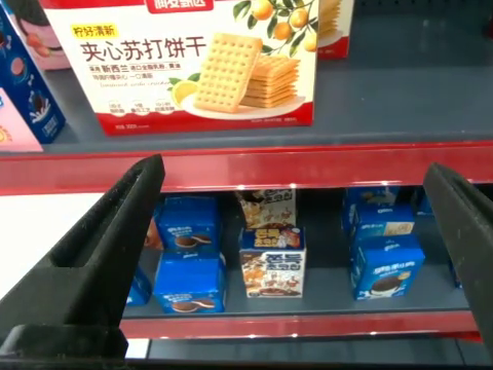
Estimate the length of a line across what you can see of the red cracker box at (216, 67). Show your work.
Physical span ≈ 20.0 cm
Opposite edges: (73, 67), (314, 67)
Span in the image = 314 − 73 = 241 px
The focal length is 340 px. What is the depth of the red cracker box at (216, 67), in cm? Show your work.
Distance from the camera = focal length × physical span / span in the image = 340 × 20.0 / 241 = 28.2 cm
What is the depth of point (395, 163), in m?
0.311
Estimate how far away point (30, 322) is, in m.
0.067
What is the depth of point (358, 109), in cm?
33.6
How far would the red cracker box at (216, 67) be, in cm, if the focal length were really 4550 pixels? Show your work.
Distance from the camera = focal length × physical span / span in the image = 4550 × 20.0 / 241 = 377.6 cm
